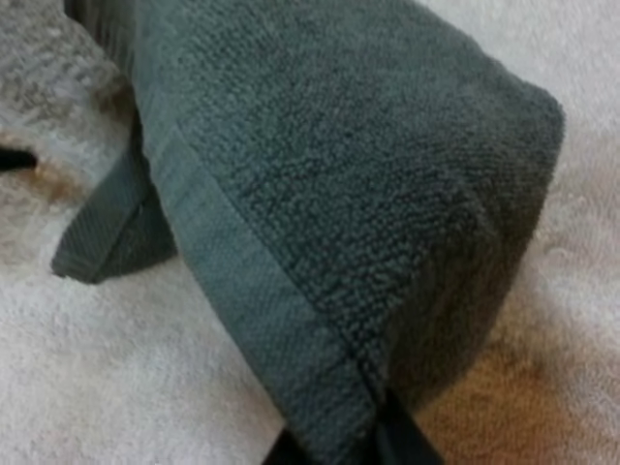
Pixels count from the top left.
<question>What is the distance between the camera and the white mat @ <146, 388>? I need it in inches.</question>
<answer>10.0 in</answer>
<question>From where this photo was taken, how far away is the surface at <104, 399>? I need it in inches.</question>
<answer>10.0 in</answer>
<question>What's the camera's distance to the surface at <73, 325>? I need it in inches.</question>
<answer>10.1 in</answer>
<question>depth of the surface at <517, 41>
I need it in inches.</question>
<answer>9.9 in</answer>
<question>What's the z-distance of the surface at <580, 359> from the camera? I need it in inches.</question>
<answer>9.7 in</answer>
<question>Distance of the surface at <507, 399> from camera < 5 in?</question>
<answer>no</answer>
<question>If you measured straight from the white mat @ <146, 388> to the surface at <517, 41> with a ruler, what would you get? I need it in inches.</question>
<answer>8.5 in</answer>
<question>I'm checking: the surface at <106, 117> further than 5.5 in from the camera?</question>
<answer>yes</answer>
